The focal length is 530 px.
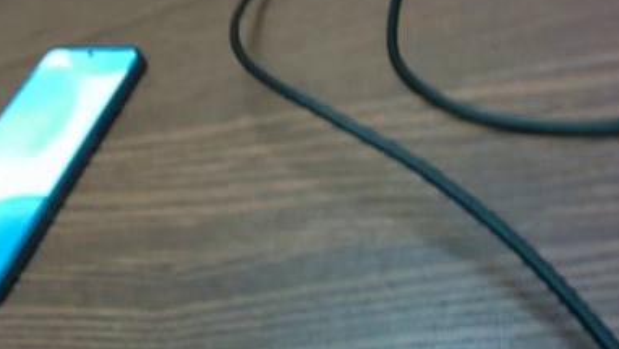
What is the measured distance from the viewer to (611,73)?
0.711ft

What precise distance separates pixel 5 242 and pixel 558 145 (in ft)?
0.743

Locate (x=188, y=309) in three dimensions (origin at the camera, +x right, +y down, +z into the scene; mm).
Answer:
(-45, 50, 190)

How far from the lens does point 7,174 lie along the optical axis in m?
0.244

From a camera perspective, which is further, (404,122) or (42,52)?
(42,52)

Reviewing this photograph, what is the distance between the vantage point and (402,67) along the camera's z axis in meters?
0.237

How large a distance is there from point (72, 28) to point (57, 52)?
0.124 ft

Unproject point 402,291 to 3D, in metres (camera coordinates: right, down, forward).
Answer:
(0.030, 0.039, 0.180)

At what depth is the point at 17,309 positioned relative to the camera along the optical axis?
8.04 inches

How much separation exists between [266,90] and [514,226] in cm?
12.4

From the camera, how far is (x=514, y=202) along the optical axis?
7.55 inches

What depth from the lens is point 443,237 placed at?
0.619 feet

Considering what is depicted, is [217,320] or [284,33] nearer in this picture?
[217,320]

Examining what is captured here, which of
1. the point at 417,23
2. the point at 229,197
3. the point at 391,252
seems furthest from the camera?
the point at 417,23

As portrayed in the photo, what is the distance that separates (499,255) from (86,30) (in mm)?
276

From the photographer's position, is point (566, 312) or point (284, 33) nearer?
point (566, 312)

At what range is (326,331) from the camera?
0.176 meters

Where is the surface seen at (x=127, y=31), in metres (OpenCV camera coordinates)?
(-0.112, -0.088, 0.311)

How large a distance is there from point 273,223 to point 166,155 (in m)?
0.069

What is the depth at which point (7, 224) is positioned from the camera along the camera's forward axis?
0.223 metres

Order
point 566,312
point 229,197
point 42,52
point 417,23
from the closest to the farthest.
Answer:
point 566,312 → point 229,197 → point 417,23 → point 42,52

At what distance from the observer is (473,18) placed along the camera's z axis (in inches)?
9.88
